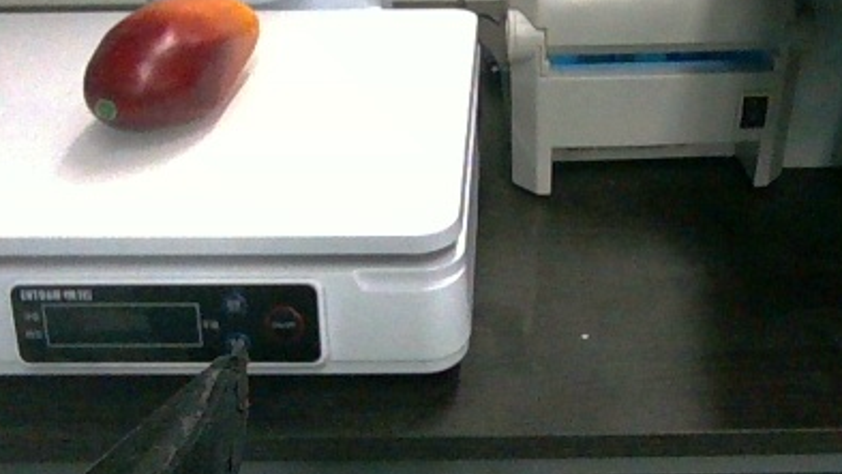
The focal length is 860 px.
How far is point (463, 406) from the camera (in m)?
0.39
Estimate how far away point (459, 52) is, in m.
0.53
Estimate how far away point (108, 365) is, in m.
0.37
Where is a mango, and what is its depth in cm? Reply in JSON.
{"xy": [168, 67], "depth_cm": 40.7}
